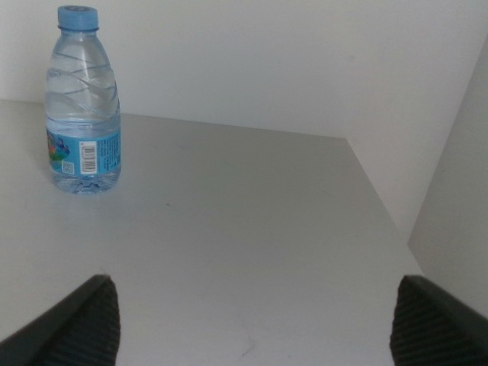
Up or down, and how much, to bring the fingers in line with the bottle near [82, 102] in the wrist camera picture? No need to be exact.
=> up 1 millimetre
Sideways distance, fingertips to the bottle near [82, 102]? No need to be exact.
=> left 140 millimetres
